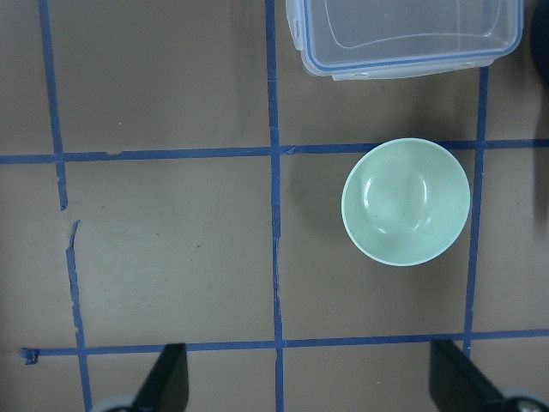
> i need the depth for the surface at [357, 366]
The surface at [357, 366] sits about 0.508 meters away.
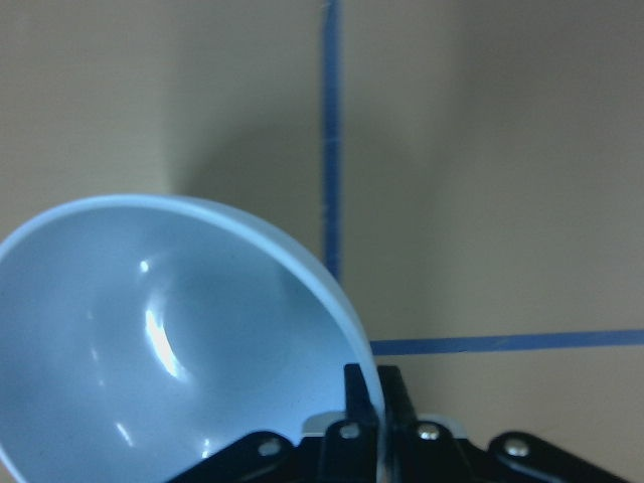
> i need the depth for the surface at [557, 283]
The surface at [557, 283] sits about 0.283 meters away.
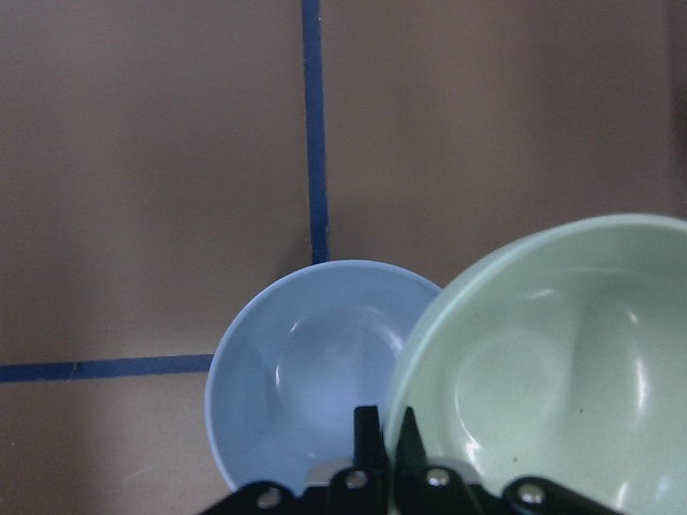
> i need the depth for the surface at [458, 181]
The surface at [458, 181] sits about 0.281 meters away.
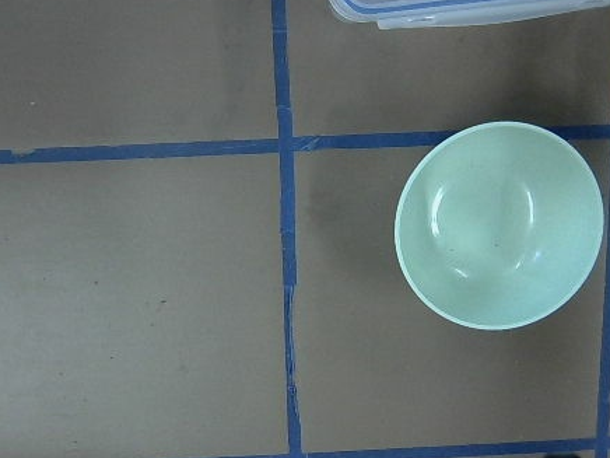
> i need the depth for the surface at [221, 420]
The surface at [221, 420] sits about 0.490 meters away.
